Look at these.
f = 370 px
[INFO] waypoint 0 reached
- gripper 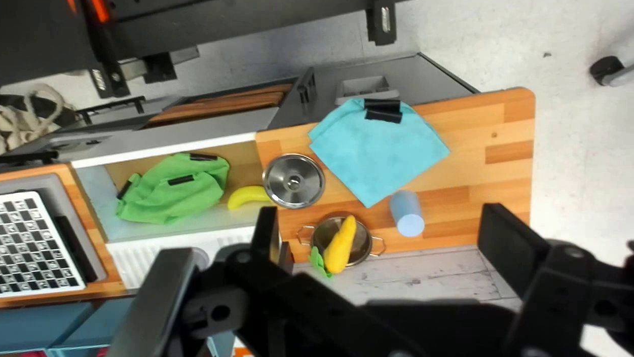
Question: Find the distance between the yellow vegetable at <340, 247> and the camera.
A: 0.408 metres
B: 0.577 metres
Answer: B

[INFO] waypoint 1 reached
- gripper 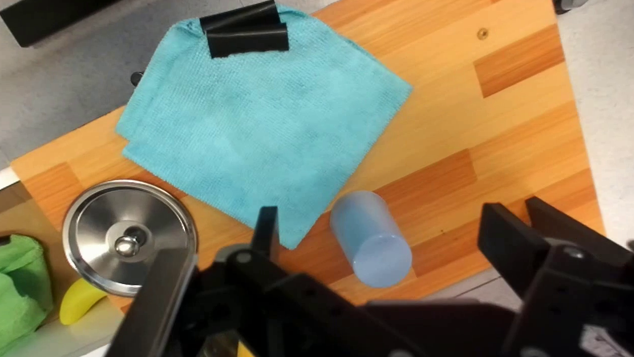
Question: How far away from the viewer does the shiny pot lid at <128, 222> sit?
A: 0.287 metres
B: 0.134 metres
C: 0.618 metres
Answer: A

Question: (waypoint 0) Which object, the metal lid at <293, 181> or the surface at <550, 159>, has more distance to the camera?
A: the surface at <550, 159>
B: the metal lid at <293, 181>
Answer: A

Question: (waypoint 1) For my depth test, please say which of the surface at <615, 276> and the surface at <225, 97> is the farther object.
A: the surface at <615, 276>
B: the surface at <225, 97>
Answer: B

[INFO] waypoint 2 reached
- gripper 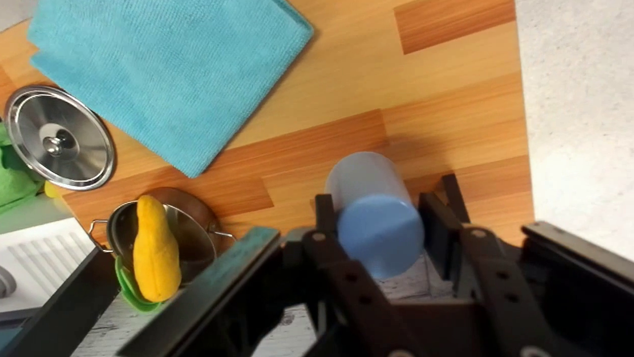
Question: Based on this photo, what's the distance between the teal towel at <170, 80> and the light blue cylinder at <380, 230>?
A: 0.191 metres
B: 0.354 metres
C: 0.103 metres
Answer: A

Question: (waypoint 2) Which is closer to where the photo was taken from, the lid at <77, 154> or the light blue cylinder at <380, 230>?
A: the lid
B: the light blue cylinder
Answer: B

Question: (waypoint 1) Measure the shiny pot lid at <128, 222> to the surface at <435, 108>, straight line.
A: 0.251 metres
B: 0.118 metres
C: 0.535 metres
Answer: A

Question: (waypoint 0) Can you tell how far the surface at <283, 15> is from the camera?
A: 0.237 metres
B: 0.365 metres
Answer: B

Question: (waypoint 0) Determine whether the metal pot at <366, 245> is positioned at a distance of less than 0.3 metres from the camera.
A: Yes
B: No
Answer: B

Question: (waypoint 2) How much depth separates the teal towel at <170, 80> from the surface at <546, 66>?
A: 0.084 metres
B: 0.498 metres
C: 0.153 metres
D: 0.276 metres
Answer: B

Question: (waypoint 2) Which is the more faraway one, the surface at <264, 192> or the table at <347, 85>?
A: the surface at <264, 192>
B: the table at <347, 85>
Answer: A

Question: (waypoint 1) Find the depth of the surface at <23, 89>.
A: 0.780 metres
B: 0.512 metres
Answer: A

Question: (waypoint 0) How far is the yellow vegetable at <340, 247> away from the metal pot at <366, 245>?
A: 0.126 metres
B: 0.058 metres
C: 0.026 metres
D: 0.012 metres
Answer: B

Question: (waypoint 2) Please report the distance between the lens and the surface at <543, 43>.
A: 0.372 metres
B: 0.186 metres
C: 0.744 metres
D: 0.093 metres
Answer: C

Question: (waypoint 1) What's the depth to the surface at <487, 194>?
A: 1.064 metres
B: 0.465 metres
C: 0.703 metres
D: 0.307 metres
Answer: D

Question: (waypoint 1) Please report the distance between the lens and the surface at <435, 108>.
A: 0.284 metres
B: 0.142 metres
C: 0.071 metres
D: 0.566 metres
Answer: A

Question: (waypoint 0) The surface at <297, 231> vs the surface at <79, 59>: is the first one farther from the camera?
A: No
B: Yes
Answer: B

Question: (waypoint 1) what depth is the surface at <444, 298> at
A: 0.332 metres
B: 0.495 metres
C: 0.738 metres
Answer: A

